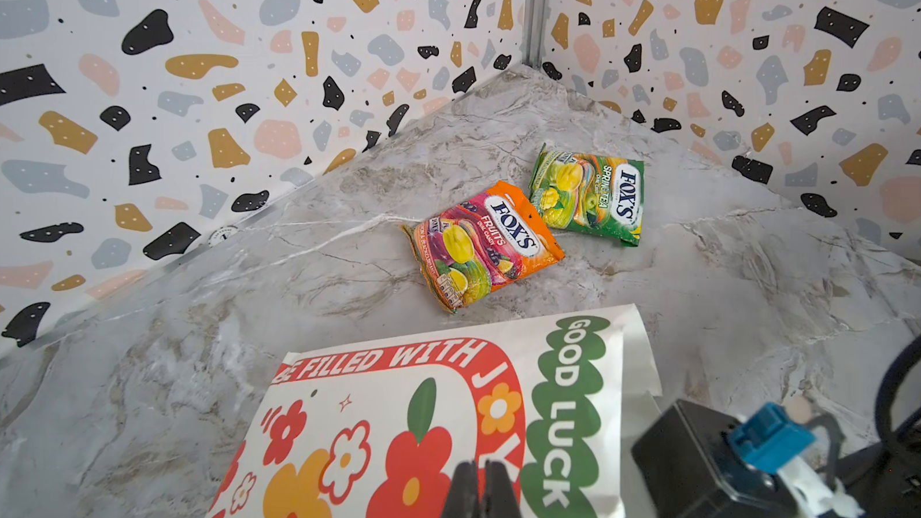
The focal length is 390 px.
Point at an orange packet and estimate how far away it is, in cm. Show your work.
Position in the image: (483, 244)
Endpoints: (422, 272), (541, 216)
Span in the image = √((541 - 422)² + (272 - 216)²) = 132 px
Real span ≈ 16.1 cm
Depth = focal length × real span / span in the image = 390 × 16.1 / 132 = 47.6 cm
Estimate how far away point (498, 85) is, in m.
0.695
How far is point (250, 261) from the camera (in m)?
0.474
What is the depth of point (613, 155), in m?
0.589
